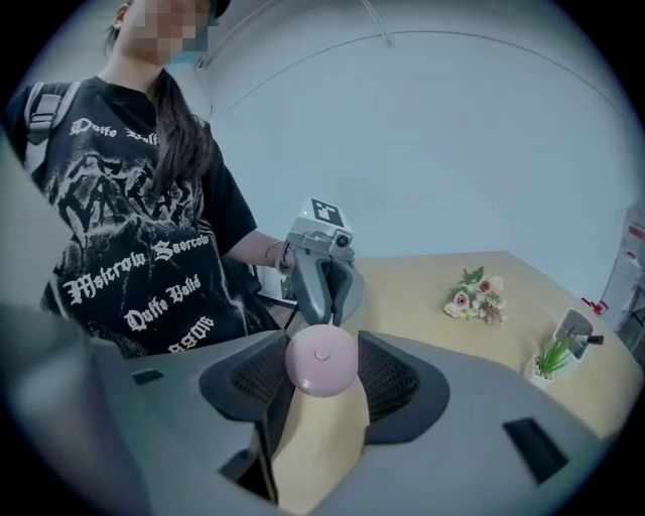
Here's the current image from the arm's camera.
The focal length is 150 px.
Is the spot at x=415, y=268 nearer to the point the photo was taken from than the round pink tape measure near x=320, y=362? nope
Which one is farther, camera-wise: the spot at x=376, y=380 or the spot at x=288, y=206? spot at x=288, y=206
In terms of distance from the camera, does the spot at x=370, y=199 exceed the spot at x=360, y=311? yep
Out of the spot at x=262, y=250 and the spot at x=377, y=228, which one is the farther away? spot at x=377, y=228
